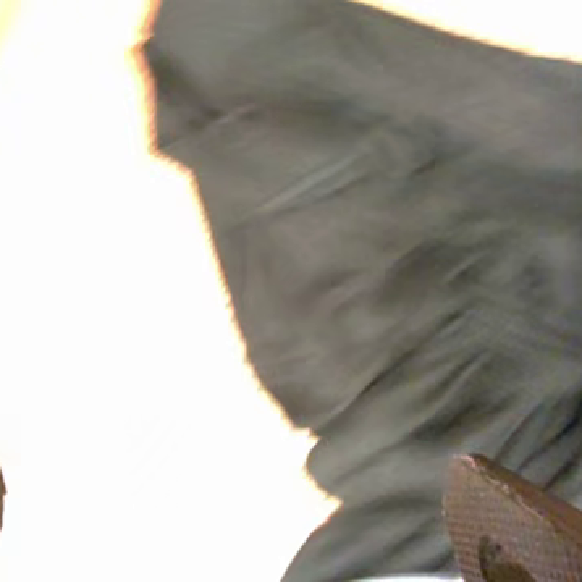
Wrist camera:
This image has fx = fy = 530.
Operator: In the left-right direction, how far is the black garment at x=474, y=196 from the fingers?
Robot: 0.118 metres right
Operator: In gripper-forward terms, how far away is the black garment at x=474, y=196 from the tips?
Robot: approx. 0.173 metres
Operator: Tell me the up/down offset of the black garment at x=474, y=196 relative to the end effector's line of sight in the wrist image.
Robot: 0.008 metres up
